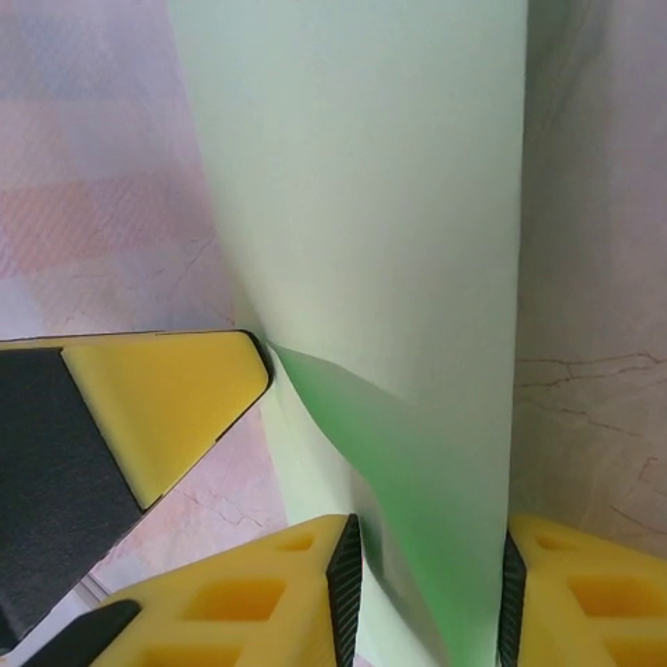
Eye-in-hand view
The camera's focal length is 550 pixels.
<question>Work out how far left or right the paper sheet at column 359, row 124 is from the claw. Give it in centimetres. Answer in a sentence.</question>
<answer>The off-center distance of the paper sheet at column 359, row 124 from the gripper centerline is 1.1 cm left.</answer>
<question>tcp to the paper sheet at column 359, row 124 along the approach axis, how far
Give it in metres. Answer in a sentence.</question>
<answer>Along the tool axis, the paper sheet at column 359, row 124 sits beyond the tool tip by 0.030 m.</answer>
